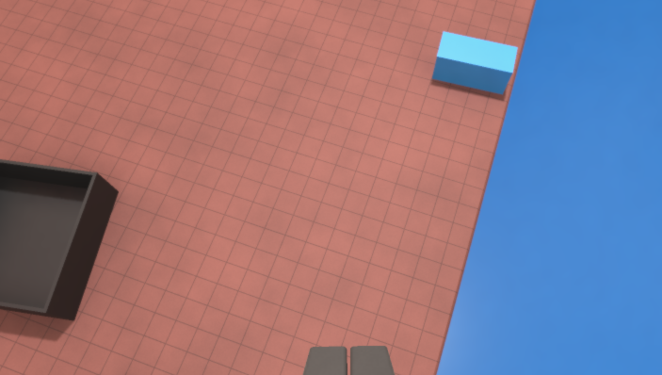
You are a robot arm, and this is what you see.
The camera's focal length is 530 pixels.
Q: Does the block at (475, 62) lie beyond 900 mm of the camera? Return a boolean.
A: false
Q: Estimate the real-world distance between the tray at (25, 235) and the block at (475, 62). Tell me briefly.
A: Best guess: 330 mm.
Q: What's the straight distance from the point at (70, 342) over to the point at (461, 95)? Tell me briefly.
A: About 315 mm.
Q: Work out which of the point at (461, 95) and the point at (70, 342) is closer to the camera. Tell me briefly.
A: The point at (70, 342), I think.
